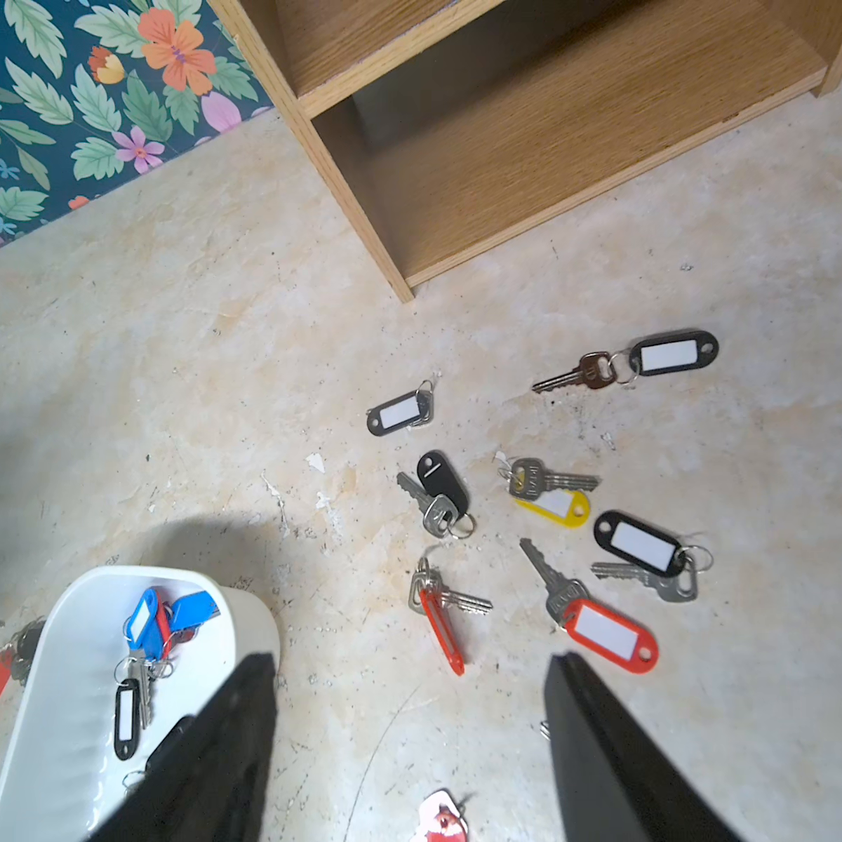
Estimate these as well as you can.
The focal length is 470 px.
Does the white storage box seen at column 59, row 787 sit on the left-hand side of the gripper in this picture? Write 1 for yes and 0 for no. Answer: 1
Is the gripper going to be short of the white storage box even after moving 0.059 metres in the direction it points? Write 1 for yes and 0 for no. Answer: 1
Distance from the end of the fingers to the key seen at column 593, row 372, please. (Unit: metres) Answer: 0.259
Would the black tag seen at column 438, row 478 remain out ahead of the end effector after it moves 0.36 metres forward? Write 1 for yes and 0 for no. Answer: 0
Do we move right or left to line up with the black tag seen at column 438, row 478? Answer: right
